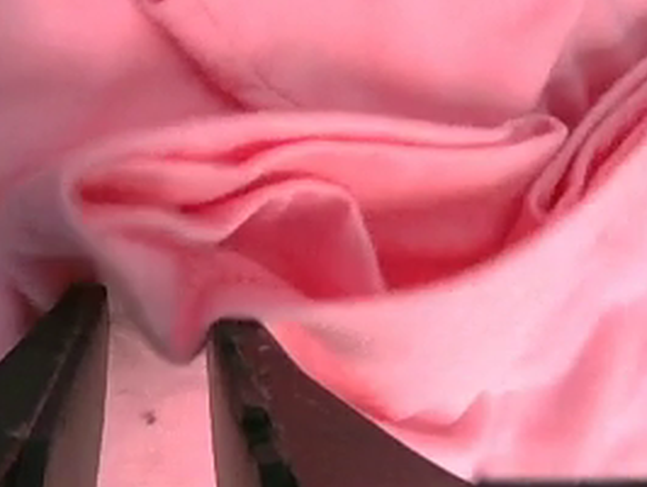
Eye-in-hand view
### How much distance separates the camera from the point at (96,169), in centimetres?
13.4 centimetres

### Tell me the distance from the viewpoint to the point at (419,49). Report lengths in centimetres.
17.0 centimetres

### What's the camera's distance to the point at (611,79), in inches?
8.0 inches

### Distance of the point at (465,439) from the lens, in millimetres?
205 millimetres

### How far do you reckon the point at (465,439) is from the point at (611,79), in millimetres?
79 millimetres

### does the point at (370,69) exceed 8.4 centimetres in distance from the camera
yep

